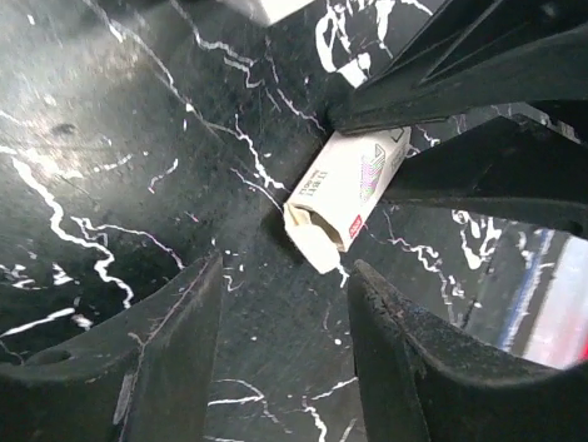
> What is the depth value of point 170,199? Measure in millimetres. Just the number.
151
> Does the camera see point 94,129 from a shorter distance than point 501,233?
Yes.
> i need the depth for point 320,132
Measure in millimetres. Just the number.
193
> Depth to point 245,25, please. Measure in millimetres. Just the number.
159
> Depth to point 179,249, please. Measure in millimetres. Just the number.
156
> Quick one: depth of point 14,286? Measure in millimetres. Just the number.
123
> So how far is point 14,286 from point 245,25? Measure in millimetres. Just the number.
104
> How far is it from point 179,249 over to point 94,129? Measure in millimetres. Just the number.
46
